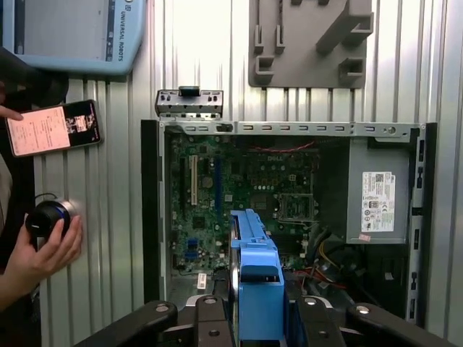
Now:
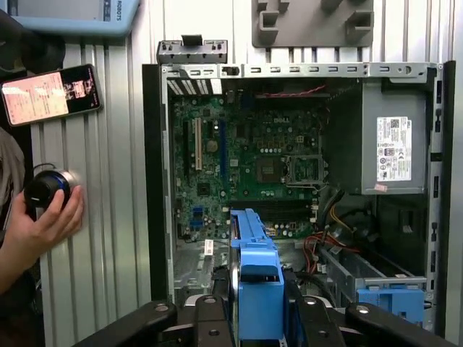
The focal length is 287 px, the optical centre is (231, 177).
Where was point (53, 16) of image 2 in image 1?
[58, 54]
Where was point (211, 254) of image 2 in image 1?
[204, 288]
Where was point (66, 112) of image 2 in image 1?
[68, 145]
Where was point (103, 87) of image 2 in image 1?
[103, 121]
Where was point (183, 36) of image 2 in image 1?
[181, 89]
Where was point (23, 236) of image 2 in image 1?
[24, 267]
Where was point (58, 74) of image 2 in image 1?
[61, 108]
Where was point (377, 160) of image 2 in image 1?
[362, 211]
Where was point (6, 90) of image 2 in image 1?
[11, 123]
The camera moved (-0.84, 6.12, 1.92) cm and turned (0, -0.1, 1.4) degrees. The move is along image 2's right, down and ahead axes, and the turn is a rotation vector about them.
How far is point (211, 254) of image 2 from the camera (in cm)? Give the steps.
Same point in image 1: (204, 288)
Lens distortion: small
With the camera's turn undone = (204, 288) rotated by (0, 0.1, -1.4) degrees = (207, 289)
Disparity in y = 289 - 254 = 35 px
Pixels from centre = 289 - 177 = 112 px
Depth = (focal length * move down - pixels from centre * move ahead) / disparity = (287 * 6.12 - 112 * 1.92) / 35 = (1756.44 - 215.04) / 35 = 1541.4 / 35 = 44.0 cm
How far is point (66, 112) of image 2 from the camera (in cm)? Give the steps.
Same point in image 1: (68, 145)
Lens distortion: small
With the camera's turn undone = (68, 145) rotated by (0, 0.1, -1.4) degrees = (68, 149)
Disparity in y = 149 - 112 = 37 px
Pixels from centre = 149 - 177 = -28 px
Depth = (focal length * move down - pixels from centre * move ahead) / disparity = (287 * 6.12 - (-28) * 1.92) / 37 = (1756.44 - (-53.76)) / 37 = 1810.2 / 37 = 48.9 cm
